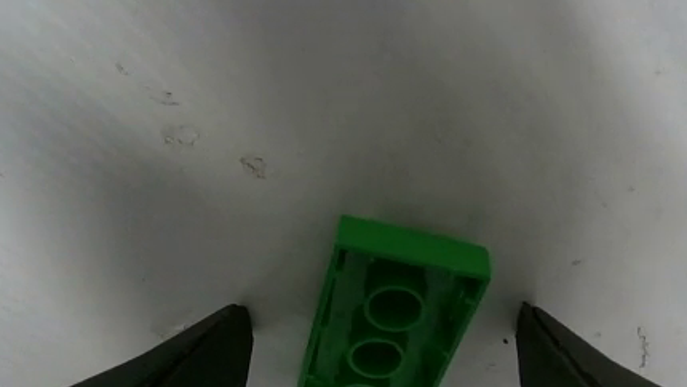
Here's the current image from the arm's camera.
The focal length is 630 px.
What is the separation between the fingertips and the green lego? 0.023 meters
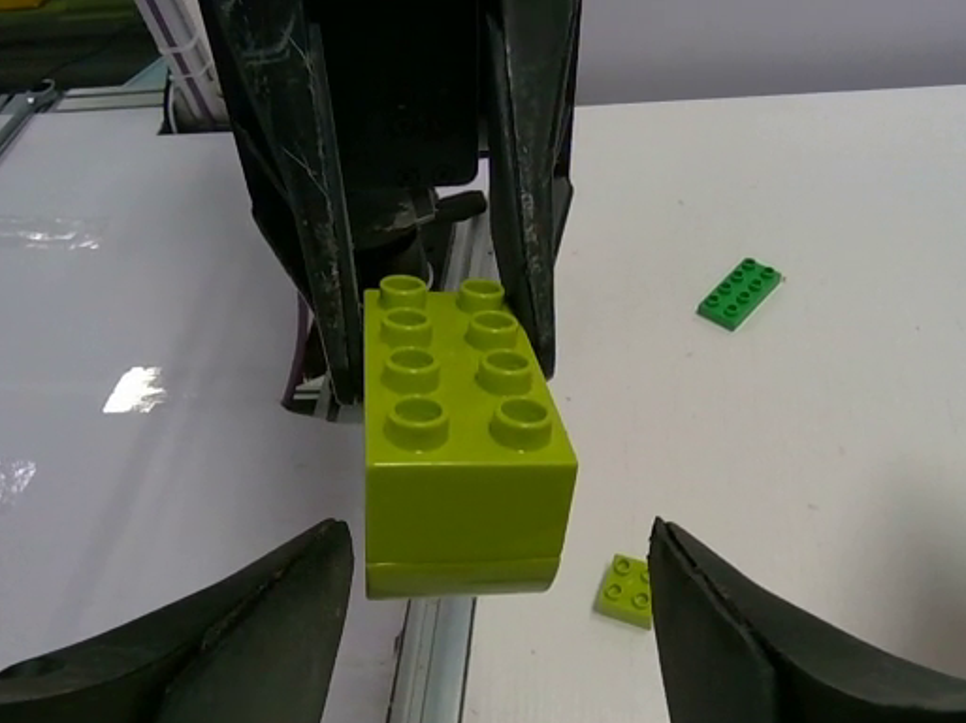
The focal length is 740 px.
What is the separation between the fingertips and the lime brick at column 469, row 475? 0.044 meters
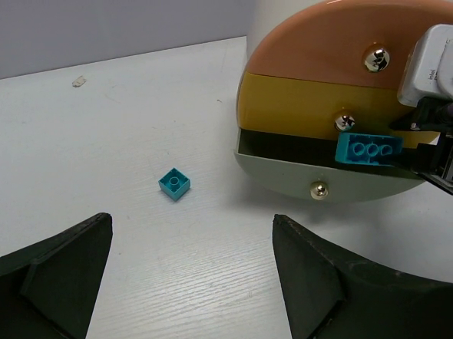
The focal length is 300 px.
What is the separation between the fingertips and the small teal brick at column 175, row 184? 0.270 meters
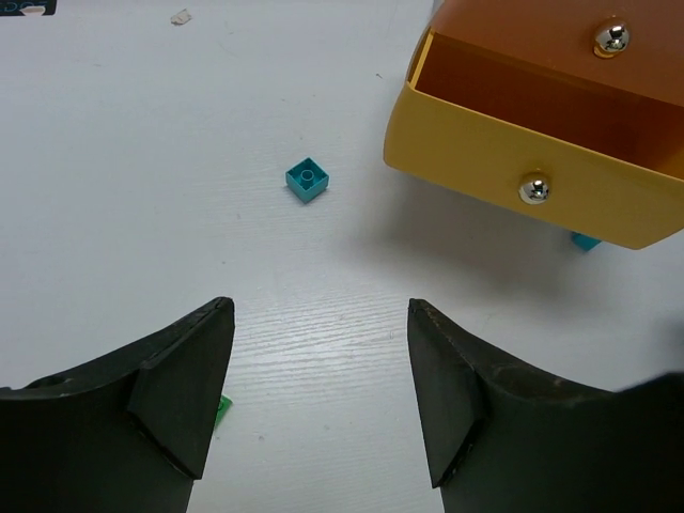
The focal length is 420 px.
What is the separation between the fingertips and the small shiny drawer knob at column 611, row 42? 0.260 meters
